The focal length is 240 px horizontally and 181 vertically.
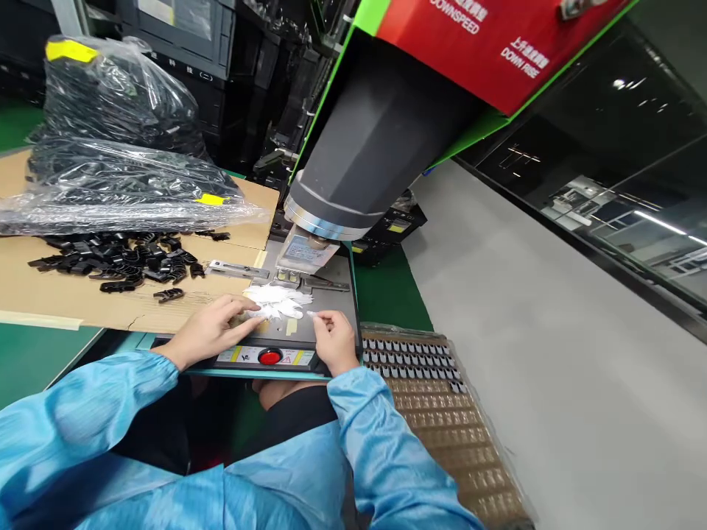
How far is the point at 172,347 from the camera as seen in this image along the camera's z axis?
12.68 inches

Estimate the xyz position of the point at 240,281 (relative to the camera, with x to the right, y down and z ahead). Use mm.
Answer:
(-250, 50, 507)

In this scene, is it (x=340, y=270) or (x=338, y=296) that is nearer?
(x=338, y=296)

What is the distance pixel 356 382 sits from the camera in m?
0.37

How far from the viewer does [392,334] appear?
2.977 feet

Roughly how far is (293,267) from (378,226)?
4.352ft

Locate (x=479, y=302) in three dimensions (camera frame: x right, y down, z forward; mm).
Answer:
(922, 368, 1803)

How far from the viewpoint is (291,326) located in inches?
18.86

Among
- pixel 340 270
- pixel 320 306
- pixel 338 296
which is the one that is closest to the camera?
pixel 320 306

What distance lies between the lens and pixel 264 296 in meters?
0.49

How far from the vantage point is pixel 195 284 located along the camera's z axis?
1.492 feet

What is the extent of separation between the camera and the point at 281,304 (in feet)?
1.62

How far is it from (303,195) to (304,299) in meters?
0.33

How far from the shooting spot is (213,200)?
0.55 metres

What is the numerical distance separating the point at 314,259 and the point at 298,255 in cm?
3.3

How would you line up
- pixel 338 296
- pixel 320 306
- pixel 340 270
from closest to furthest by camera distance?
pixel 320 306 < pixel 338 296 < pixel 340 270

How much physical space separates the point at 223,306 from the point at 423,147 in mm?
389

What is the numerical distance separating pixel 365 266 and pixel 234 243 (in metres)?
1.48

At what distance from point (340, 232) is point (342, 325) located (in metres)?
0.23

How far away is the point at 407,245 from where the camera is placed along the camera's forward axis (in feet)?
9.06

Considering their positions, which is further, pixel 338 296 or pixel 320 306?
pixel 338 296

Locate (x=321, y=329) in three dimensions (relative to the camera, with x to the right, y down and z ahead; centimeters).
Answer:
(-6.0, 16.0, 43.1)
